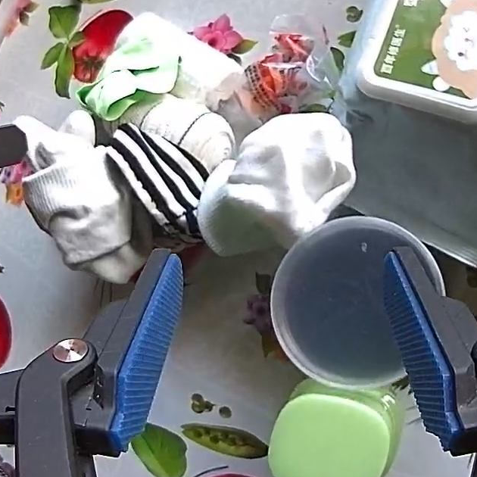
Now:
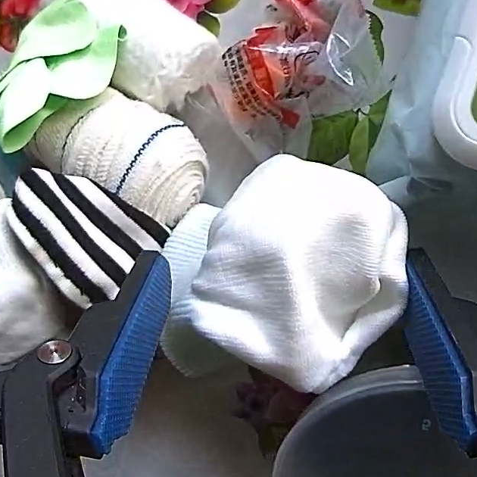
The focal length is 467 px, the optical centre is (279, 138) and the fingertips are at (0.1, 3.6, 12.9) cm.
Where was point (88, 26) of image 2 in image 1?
[156, 56]
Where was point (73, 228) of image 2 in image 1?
[151, 160]
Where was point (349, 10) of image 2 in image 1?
[320, 43]
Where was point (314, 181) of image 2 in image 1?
[298, 119]
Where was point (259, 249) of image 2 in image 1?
[268, 147]
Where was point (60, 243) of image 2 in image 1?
[143, 167]
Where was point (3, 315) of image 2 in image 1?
[93, 217]
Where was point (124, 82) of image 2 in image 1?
[179, 91]
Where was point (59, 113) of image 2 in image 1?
[139, 103]
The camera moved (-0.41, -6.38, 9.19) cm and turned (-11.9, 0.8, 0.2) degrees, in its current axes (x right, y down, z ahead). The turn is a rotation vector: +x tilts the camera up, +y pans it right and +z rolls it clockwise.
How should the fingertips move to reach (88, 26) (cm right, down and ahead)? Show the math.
Match in image 1: (156, 56)
Lens distortion: significant, but it mostly cancels in the depth
With the camera's turn undone = (156, 56) rotated by (11.9, -0.8, -0.2) degrees = (141, -49)
Disparity in y = -49 - 26 = -75 px
Pixels from centre = -49 - 138 = -187 px
Depth = (focal length * move down - pixels from centre * move ahead) / disparity = (467 * (-6.38) - (-187) * 9.19) / (-75) = (-2979.46 - (-1718.53)) / (-75) = -1260.93 / (-75) = 16.8 cm
Right of the camera ~ -7.4 cm
Down from the camera ~ -4.4 cm
From the fingertips = (right, down, depth) - fingertips = (-7.4, -4.4, 16.8) - (0.1, 3.6, 12.9) = (-7.5, -8.0, 3.9) cm
Between the fingers? no
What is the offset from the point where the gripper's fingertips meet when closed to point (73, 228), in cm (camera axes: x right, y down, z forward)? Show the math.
Match in image 1: (151, 160)
Lens distortion: significant, but it mostly cancels in the depth
With the camera's turn undone = (151, 160) rotated by (11.9, -0.8, -0.2) degrees = (142, 63)
Disparity in y = 63 - 228 = -165 px
Pixels from centre = 63 - 138 = -75 px
Depth = (focal length * move down - pixels from centre * move ahead) / disparity = (467 * (-6.38) - (-75) * 9.19) / (-165) = (-2979.46 - (-689.25)) / (-165) = -2290.21 / (-165) = 13.9 cm
Right of the camera ~ -6.7 cm
Down from the camera ~ 2.9 cm
From the fingertips = (right, down, depth) - fingertips = (-6.7, 2.9, 13.9) - (0.1, 3.6, 12.9) = (-6.8, -0.7, 1.0) cm
Between the fingers? no
